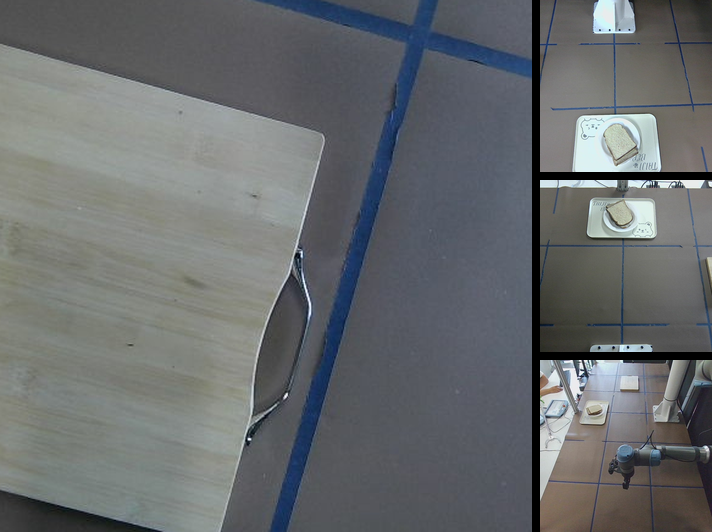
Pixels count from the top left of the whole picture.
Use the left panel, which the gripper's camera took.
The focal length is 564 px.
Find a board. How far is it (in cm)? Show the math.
Location: (75, 292)
Opposite edges: (0, 489), (109, 76)
Size in pixels = sqrt((109 - 0)^2 + (489 - 76)^2) = 427 px
Real size: about 24.1 cm
Distance from the camera = focal length * real size / size in pixels = 564 * 24.1 / 427 = 31.8 cm
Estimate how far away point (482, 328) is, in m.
0.33
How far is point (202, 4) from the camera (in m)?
0.32
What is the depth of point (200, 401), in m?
0.32
